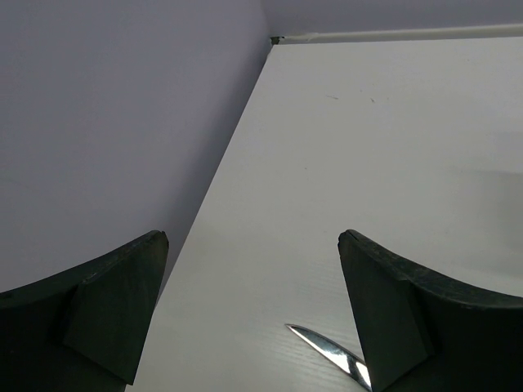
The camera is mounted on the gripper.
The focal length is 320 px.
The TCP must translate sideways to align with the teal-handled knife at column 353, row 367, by 8 cm to the right.
